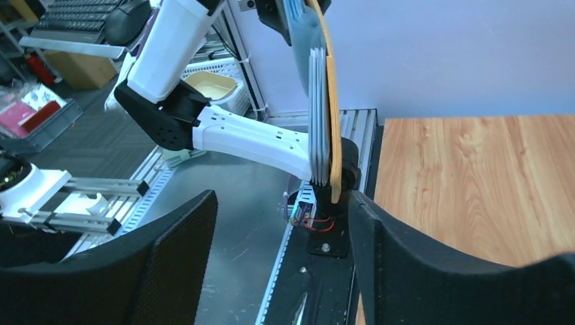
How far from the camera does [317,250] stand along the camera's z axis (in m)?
0.54

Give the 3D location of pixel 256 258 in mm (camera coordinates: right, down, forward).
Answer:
(-53, 166, 566)

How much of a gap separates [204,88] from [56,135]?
293.2 centimetres

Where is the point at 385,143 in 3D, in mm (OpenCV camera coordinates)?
(212, -42, 696)

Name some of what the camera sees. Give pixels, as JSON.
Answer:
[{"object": "card holder", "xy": [324, 112]}]

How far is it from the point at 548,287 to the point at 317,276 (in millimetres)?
502

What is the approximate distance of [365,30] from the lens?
66.4 cm

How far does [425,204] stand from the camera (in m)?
0.56

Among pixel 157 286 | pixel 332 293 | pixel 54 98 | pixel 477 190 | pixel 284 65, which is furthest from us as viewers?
pixel 54 98

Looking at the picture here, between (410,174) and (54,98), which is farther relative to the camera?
(54,98)

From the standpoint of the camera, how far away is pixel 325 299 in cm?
48.2

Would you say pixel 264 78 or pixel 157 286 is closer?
pixel 157 286

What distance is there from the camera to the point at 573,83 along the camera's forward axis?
1.994 ft

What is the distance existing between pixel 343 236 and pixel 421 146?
26.7 centimetres

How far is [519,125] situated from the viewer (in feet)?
2.08

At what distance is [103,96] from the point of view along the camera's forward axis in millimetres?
3547

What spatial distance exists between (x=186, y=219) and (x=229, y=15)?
2.258 ft

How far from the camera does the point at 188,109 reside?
0.50 m
